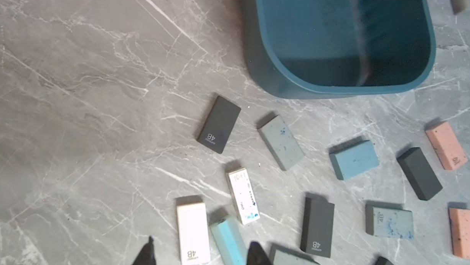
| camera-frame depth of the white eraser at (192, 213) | 22 cm |
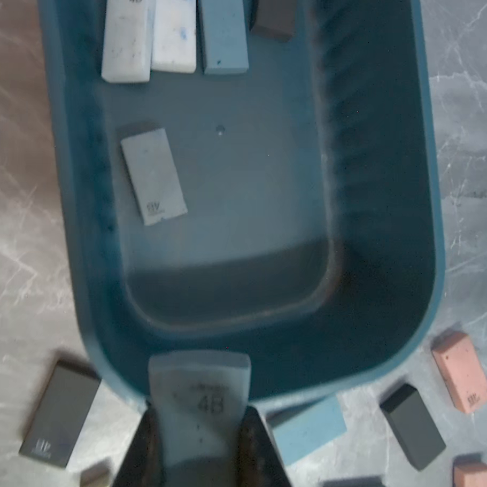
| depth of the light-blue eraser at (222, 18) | 20 cm |
